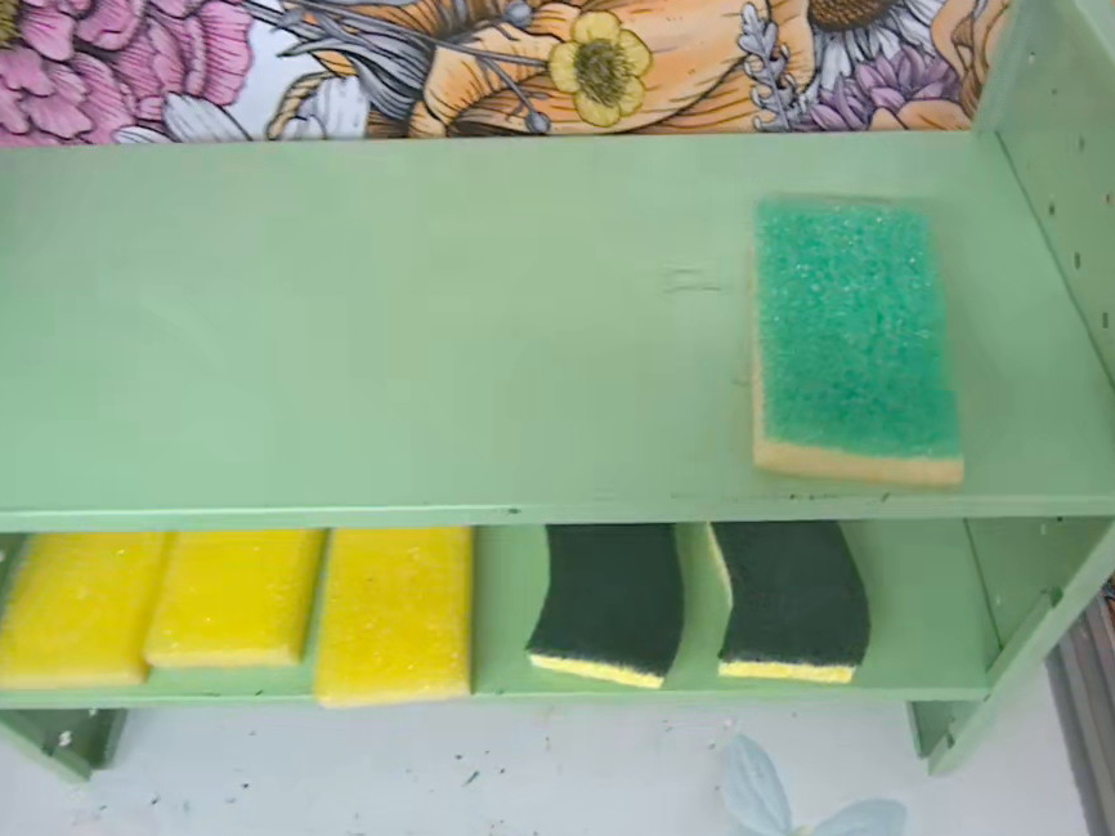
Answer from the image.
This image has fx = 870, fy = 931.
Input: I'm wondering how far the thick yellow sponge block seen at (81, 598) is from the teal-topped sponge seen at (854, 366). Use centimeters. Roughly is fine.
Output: approx. 37 centimeters
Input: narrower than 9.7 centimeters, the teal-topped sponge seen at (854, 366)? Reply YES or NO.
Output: YES
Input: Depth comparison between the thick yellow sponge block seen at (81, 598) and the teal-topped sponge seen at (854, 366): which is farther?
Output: the thick yellow sponge block
